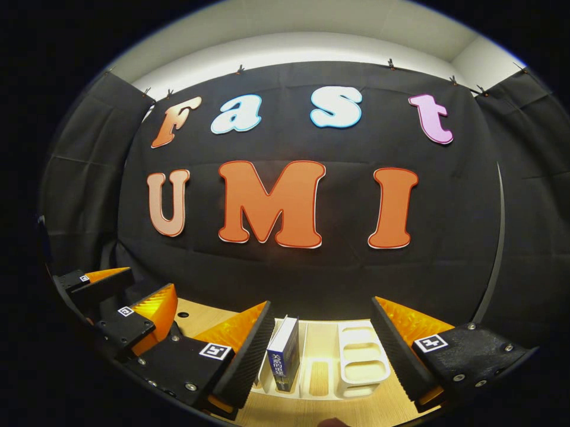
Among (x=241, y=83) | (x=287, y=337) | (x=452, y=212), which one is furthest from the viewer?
(x=241, y=83)

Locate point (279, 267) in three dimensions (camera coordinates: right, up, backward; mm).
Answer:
(-22, -224, -677)

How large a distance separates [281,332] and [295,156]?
607 millimetres

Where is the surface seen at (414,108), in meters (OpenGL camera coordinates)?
(0.539, 0.540, -0.561)

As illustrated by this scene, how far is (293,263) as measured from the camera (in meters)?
0.668

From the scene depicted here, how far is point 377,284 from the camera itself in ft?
2.061

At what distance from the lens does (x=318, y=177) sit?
0.616 meters

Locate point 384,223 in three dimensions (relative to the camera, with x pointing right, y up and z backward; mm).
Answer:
(346, -38, -600)

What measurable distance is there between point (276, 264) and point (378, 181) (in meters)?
0.497

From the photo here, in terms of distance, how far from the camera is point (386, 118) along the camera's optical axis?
0.584m

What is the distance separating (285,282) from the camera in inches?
26.89

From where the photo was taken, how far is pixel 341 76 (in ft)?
2.031

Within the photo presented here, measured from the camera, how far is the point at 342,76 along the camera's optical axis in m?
0.617

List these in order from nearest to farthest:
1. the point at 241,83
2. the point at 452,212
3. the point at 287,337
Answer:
the point at 287,337
the point at 452,212
the point at 241,83

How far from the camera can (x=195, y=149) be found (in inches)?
27.48

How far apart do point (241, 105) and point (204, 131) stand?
0.203 m

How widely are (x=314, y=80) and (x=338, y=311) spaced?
1143mm

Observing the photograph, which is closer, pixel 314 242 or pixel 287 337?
pixel 287 337

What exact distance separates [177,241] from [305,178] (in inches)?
24.46

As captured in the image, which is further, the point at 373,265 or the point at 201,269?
the point at 201,269

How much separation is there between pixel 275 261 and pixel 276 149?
46.2cm

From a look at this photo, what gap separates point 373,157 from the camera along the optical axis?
1.946ft

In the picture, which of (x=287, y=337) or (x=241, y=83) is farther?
(x=241, y=83)
